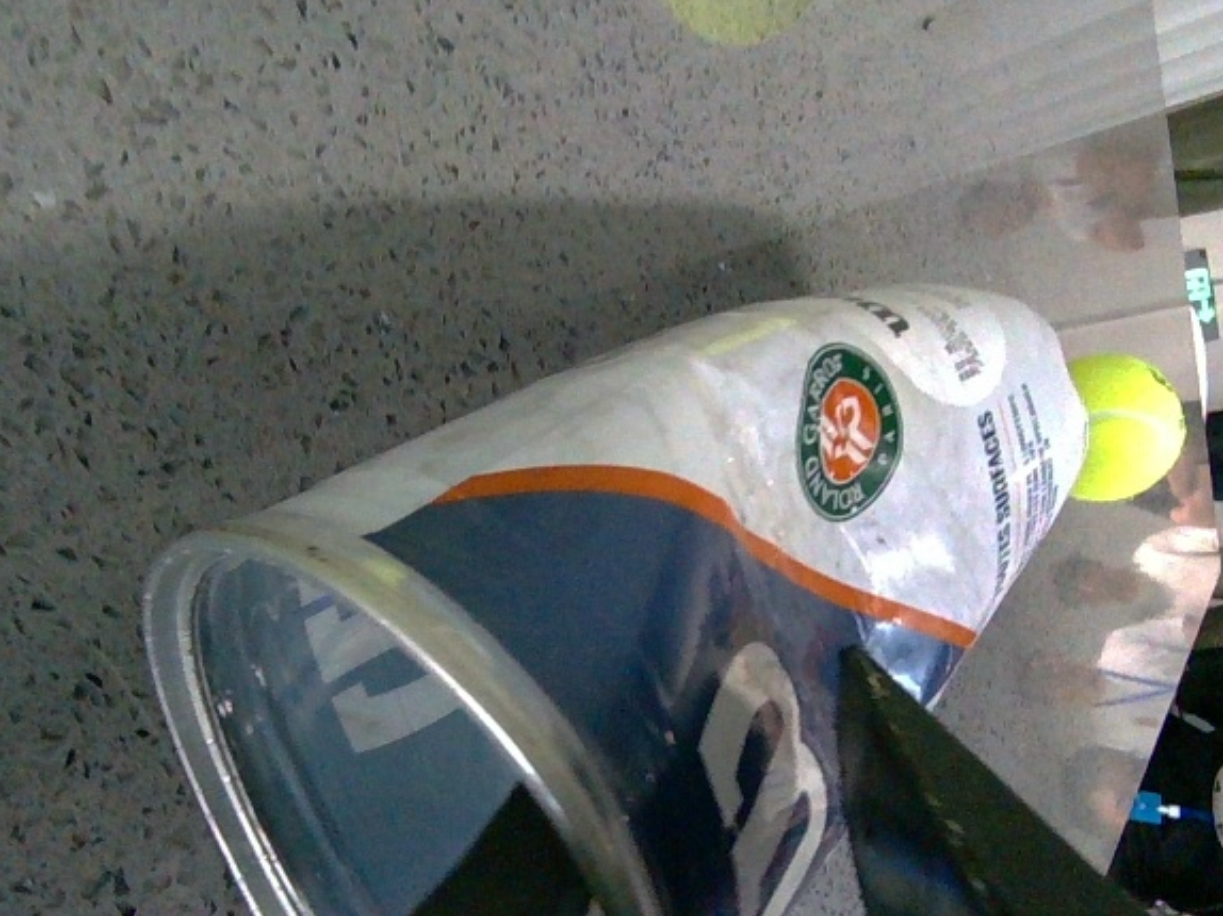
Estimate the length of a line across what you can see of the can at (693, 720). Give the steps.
True size: about 6.6 cm
Endpoints: (545, 382), (779, 915)
Apparent size = sqrt((779 - 545)^2 + (915 - 382)^2) = 582 px
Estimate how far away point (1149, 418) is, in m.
0.361
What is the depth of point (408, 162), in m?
0.139
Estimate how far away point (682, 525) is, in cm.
8.9
